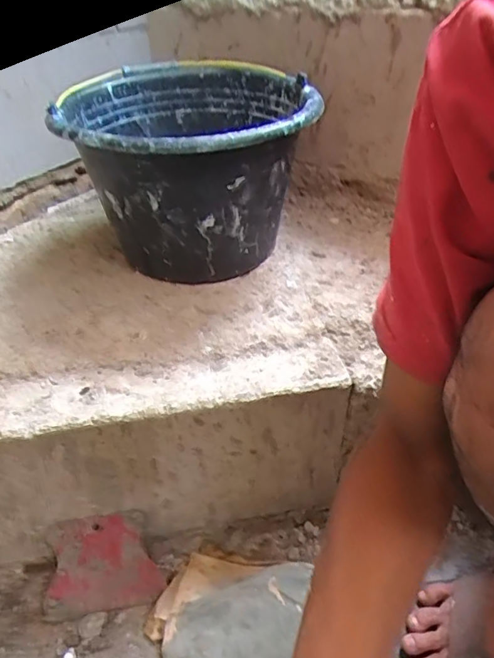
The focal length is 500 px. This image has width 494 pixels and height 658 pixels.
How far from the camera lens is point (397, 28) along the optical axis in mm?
576

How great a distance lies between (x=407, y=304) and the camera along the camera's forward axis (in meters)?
0.323

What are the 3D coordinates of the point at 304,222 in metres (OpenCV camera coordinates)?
(0.082, -0.151, 0.705)

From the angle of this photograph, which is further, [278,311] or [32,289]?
[32,289]

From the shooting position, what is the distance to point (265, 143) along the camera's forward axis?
0.489 m

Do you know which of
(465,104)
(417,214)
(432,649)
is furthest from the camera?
(432,649)

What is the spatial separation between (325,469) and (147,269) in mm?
312

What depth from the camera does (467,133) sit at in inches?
9.55

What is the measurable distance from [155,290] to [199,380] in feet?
0.529

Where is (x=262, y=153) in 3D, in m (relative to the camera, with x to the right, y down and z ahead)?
(0.016, -0.176, 0.501)

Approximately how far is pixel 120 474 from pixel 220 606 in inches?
6.53

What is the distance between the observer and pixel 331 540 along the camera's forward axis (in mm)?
358

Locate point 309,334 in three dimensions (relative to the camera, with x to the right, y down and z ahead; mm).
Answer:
(66, 6, 532)

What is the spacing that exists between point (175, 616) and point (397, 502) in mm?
278

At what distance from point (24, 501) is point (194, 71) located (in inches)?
22.90

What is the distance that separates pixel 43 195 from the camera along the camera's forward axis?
39.63 inches

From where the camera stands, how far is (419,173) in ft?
0.894

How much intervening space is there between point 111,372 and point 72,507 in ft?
0.480

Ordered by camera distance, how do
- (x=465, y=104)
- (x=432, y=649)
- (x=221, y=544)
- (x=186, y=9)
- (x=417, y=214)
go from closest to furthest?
1. (x=465, y=104)
2. (x=417, y=214)
3. (x=432, y=649)
4. (x=221, y=544)
5. (x=186, y=9)

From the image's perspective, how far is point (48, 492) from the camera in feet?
1.618

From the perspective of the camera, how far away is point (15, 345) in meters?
0.530

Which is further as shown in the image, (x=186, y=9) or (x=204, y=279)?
(x=186, y=9)

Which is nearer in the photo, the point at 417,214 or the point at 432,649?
the point at 417,214
